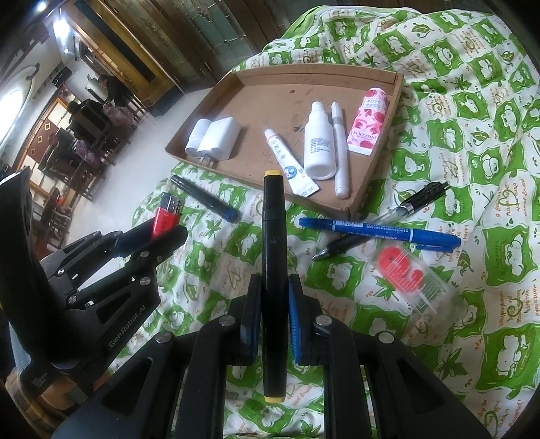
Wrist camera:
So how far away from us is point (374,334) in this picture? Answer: 0.125 meters
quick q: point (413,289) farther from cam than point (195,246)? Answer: No
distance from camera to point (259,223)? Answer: 0.203 meters
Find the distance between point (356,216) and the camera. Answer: 0.165 meters
